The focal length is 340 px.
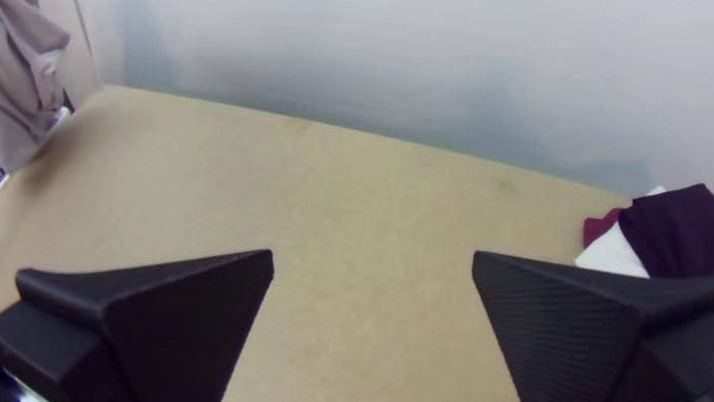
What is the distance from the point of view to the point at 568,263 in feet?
1.07

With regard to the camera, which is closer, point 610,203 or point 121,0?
point 610,203

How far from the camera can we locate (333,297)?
12.68 inches

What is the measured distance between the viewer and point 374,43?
1.641 feet

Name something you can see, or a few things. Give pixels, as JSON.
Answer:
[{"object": "shirt", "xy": [11, 63]}]

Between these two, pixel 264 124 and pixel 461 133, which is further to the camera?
pixel 461 133

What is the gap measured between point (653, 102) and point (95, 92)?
3.795 feet

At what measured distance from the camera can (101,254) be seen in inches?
13.71

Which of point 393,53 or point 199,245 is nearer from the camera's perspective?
point 199,245

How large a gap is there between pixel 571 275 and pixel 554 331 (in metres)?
0.01

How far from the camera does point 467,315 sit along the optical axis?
0.992 ft

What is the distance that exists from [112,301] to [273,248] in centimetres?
32.0

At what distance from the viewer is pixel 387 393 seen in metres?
0.26

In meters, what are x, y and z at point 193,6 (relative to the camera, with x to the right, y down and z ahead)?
(-0.343, -0.388, 0.558)

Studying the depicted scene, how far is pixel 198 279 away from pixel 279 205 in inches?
13.12

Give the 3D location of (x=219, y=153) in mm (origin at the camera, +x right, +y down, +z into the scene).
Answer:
(-199, -65, 461)

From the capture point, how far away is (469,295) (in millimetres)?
316

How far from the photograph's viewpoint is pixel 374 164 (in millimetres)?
437
